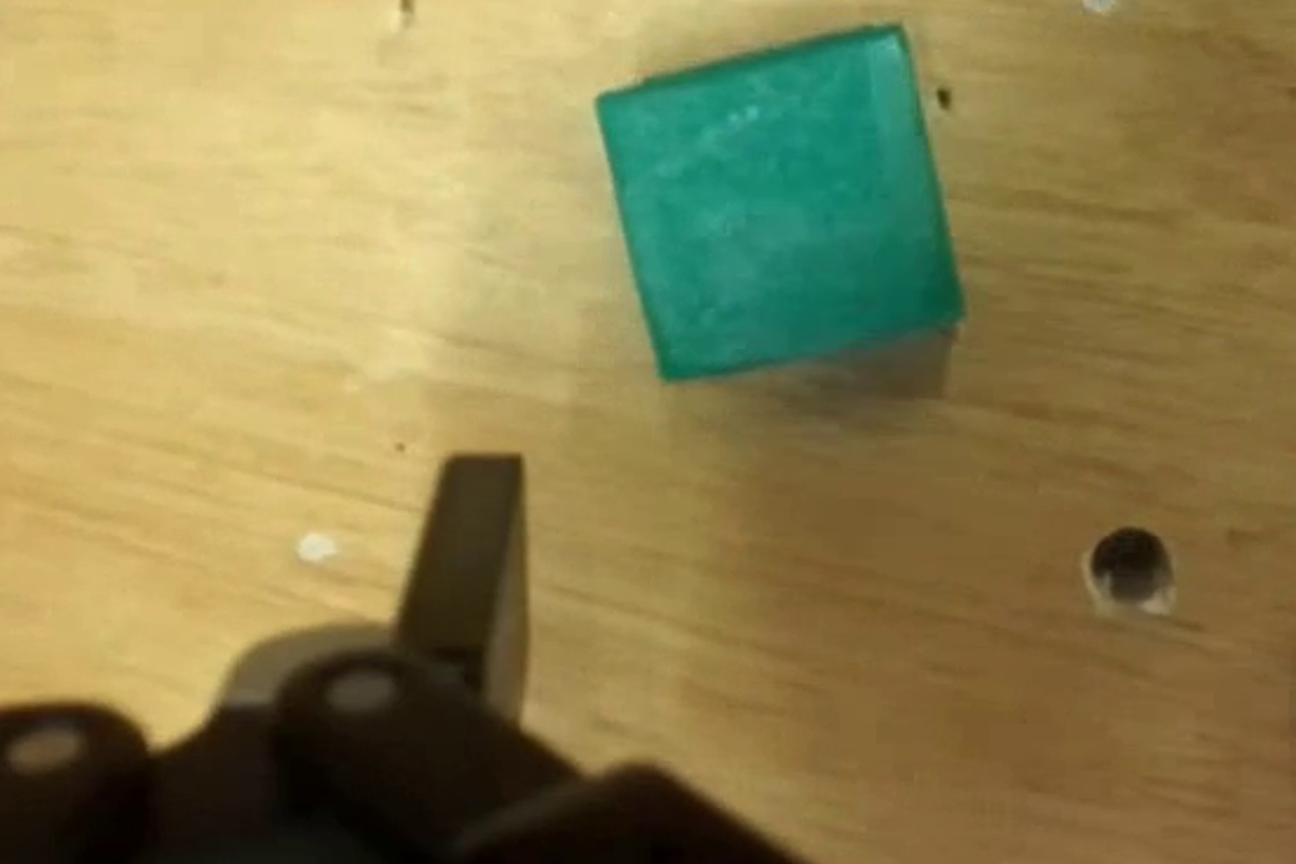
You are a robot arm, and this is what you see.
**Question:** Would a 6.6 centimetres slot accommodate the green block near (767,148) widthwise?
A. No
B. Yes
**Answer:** B.

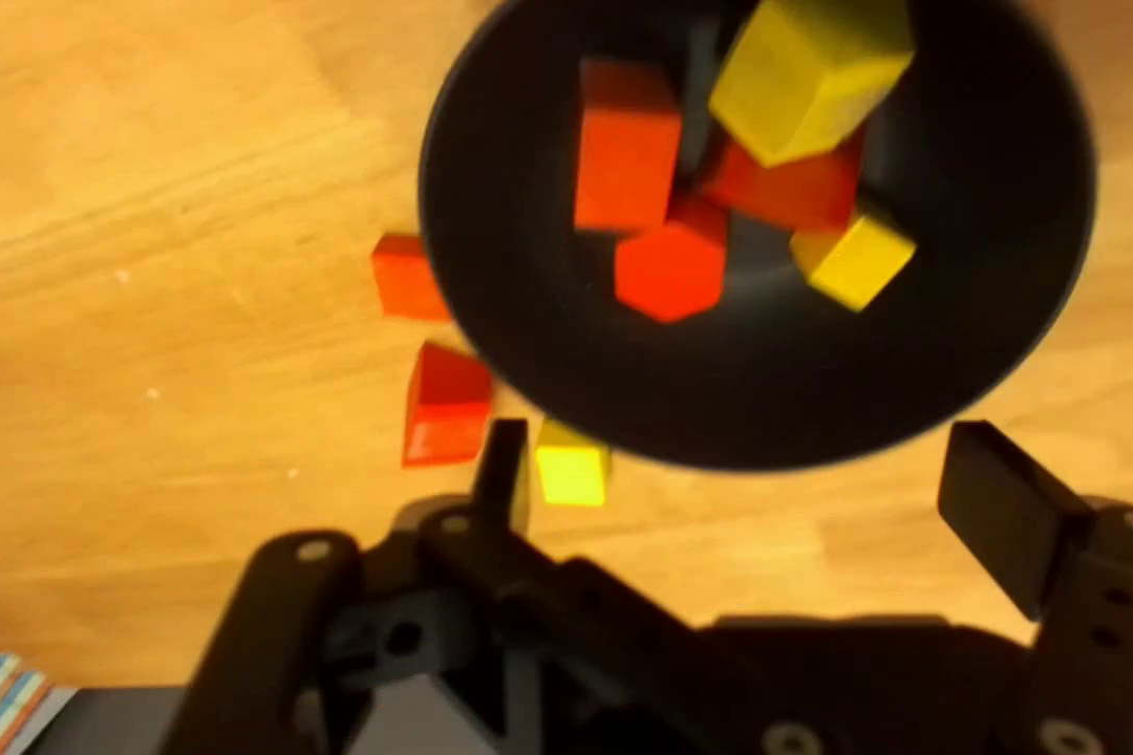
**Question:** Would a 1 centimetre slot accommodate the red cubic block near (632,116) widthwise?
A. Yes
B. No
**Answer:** B.

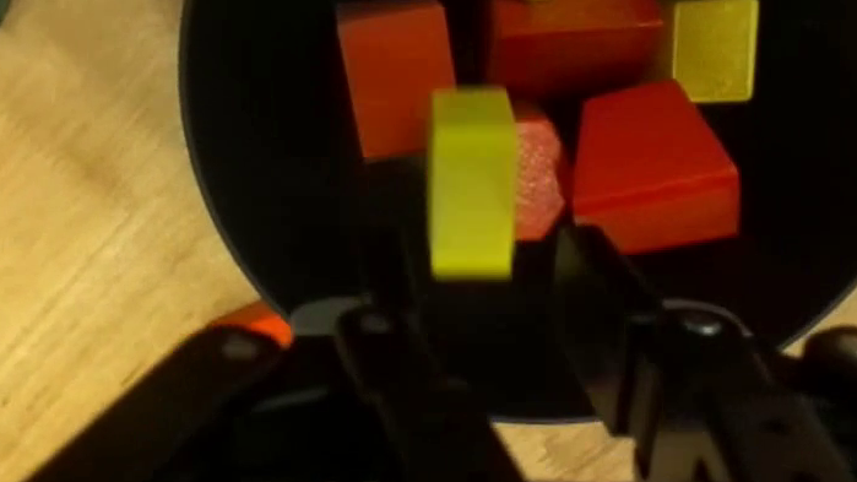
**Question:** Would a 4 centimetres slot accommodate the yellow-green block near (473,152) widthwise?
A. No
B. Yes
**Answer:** B.

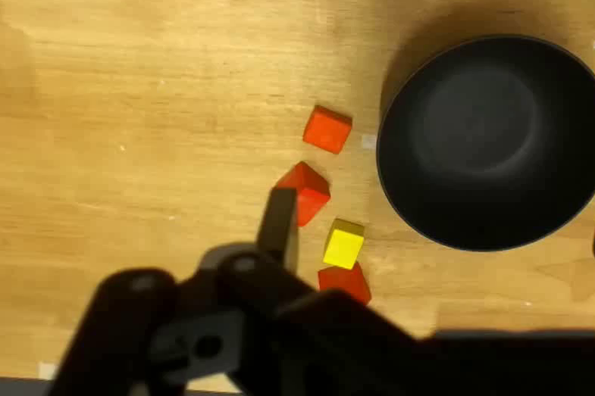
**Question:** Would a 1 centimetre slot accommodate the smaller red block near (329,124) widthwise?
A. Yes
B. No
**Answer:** B.

